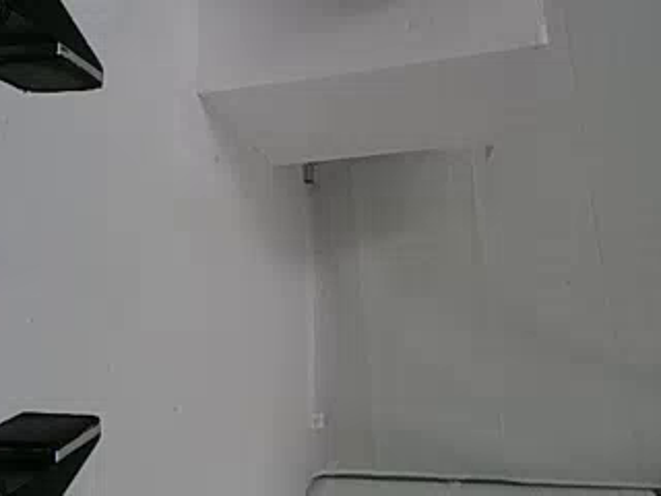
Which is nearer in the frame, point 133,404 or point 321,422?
point 133,404

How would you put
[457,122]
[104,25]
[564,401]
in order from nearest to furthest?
[104,25] → [457,122] → [564,401]

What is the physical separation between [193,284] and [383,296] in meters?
0.581

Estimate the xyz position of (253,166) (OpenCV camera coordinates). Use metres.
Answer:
(-0.125, -0.131, 0.713)

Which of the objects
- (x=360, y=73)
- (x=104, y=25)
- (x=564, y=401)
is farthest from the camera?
(x=564, y=401)

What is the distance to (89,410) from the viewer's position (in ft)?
1.062

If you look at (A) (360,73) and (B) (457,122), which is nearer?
(A) (360,73)

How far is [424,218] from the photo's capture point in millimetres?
1013

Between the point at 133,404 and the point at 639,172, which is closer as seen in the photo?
the point at 133,404

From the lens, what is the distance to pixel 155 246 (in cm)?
42.4

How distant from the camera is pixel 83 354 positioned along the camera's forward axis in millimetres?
321

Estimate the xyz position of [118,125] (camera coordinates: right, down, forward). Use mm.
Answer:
(-184, -107, 379)

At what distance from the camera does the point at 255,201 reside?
707 millimetres

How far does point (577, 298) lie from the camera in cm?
93.5

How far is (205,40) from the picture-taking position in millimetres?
539

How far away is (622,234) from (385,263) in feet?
1.619

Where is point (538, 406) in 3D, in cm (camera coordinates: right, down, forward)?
(42.3, 32.4, 91.7)

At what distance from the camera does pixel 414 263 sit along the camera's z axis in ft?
3.286

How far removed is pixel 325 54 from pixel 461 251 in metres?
0.605

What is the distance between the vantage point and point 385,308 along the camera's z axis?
99.8cm

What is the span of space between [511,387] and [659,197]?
0.501 meters

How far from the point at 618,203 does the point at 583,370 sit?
35.7 cm

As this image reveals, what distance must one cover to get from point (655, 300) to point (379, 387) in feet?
1.930
